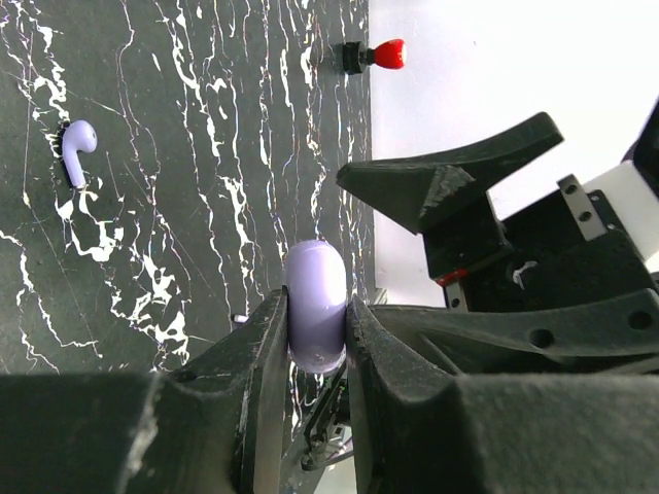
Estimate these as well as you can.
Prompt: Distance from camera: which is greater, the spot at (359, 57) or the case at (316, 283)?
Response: spot at (359, 57)

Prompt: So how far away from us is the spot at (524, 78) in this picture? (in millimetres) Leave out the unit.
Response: 596

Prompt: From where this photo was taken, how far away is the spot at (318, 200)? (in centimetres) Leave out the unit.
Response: 49.4

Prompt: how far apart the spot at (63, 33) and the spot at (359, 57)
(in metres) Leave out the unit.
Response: 0.404

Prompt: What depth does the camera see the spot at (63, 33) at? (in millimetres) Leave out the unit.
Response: 192

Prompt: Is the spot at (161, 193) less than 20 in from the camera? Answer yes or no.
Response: Yes.

